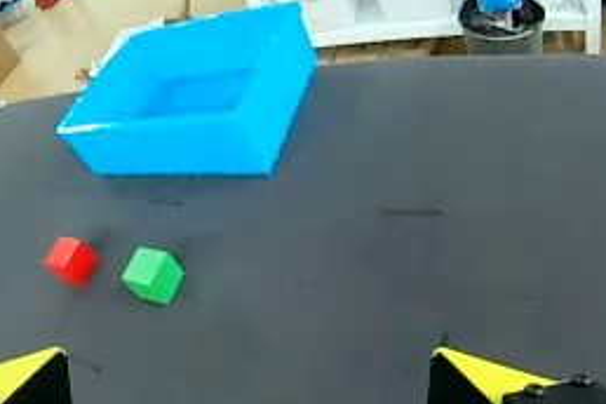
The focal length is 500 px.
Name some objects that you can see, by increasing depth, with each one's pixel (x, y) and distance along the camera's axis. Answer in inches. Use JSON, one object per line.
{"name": "green cube", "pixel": [153, 275], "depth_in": 13.8}
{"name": "red cube", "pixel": [73, 261], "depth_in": 16.0}
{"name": "blue plastic box", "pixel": [219, 95], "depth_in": 20.8}

